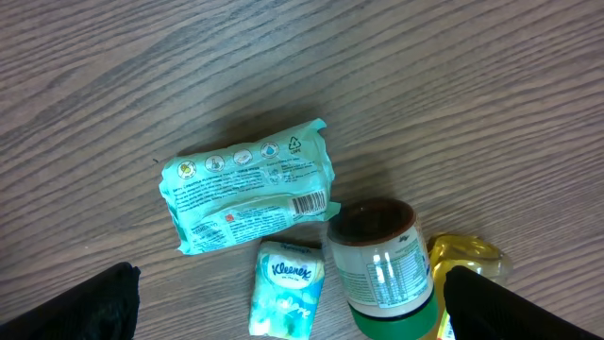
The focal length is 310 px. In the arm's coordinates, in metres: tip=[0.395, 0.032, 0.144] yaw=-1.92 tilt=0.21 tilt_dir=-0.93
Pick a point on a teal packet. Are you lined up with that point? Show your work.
Teal packet: at (246, 189)
Where the gripper would land: (279, 172)
Offset right in the image ≈ -0.022 m
Offset up in the image ≈ -0.011 m
Image right, in the arm's axes = (cos(yaw), sin(yaw)) = (cos(-1.92), sin(-1.92)) = (-0.342, -0.940)
Image up, in the arm's axes = (-sin(yaw), cos(yaw)) = (0.940, -0.342)
Move = offset right · image right + offset up · image up = -0.022 · (-0.342, -0.940) + (-0.011) · (0.940, -0.342) = (-0.003, 0.024) m
Target = tip + move = (0.395, 0.032) + (-0.003, 0.024) = (0.392, 0.056) m
Length of the move = √((-0.003)² + 0.024²) = 0.024 m
Lined up (within 0.02 m)? 0.024 ≥ 0.02, so no
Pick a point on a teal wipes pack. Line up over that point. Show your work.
Teal wipes pack: at (290, 270)
Where the gripper would land: (279, 172)
Offset right in the image ≈ 0.007 m
Offset up in the image ≈ -0.075 m
Image right, in the arm's axes = (cos(yaw), sin(yaw)) = (cos(-1.92), sin(-1.92)) = (-0.342, -0.940)
Image up, in the arm's axes = (-sin(yaw), cos(yaw)) = (0.940, -0.342)
Move = offset right · image right + offset up · image up = 0.007 · (-0.342, -0.940) + (-0.075) · (0.940, -0.342) = (-0.073, 0.019) m
Target = tip + move = (0.395, 0.032) + (-0.073, 0.019) = (0.322, 0.051) m
Length of the move = √((-0.073)² + 0.019²) = 0.075 m
Lined up already (within 0.02 m)? 0.075 ≥ 0.02, so no
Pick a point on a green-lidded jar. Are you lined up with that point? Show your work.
Green-lidded jar: at (374, 234)
Where the gripper would land: (279, 172)
Offset right in the image ≈ 0.060 m
Offset up in the image ≈ -0.034 m
Image right, in the arm's axes = (cos(yaw), sin(yaw)) = (cos(-1.92), sin(-1.92)) = (-0.342, -0.940)
Image up, in the arm's axes = (-sin(yaw), cos(yaw)) = (0.940, -0.342)
Move = offset right · image right + offset up · image up = 0.060 · (-0.342, -0.940) + (-0.034) · (0.940, -0.342) = (-0.052, -0.045) m
Target = tip + move = (0.395, 0.032) + (-0.052, -0.045) = (0.343, -0.013) m
Length of the move = √((-0.052)² + (-0.045)²) = 0.069 m
Lined up (within 0.02 m)? 0.069 ≥ 0.02, so no
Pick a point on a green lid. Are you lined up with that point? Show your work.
Green lid: at (403, 325)
Where the gripper would land: (279, 172)
Offset right in the image ≈ 0.081 m
Offset up in the image ≈ -0.097 m
Image right, in the arm's axes = (cos(yaw), sin(yaw)) = (cos(-1.92), sin(-1.92)) = (-0.342, -0.940)
Image up, in the arm's axes = (-sin(yaw), cos(yaw)) = (0.940, -0.342)
Move = offset right · image right + offset up · image up = 0.081 · (-0.342, -0.940) + (-0.097) · (0.940, -0.342) = (-0.119, -0.043) m
Target = tip + move = (0.395, 0.032) + (-0.119, -0.043) = (0.276, -0.011) m
Length of the move = √((-0.119)² + (-0.043)²) = 0.127 m
Lined up (within 0.02 m)? 0.127 ≥ 0.02, so no
